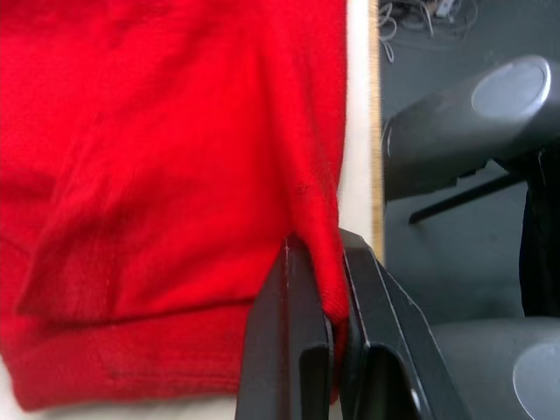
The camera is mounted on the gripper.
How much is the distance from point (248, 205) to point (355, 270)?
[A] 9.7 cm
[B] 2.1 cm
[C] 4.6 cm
C
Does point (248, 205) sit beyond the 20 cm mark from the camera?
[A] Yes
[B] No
B
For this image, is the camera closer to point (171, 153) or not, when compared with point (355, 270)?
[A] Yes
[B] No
B
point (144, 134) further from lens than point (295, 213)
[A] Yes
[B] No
A
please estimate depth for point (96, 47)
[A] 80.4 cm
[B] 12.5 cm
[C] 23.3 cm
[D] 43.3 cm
B
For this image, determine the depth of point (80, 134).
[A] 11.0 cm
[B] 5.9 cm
A
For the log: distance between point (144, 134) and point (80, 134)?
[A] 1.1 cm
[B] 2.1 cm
B
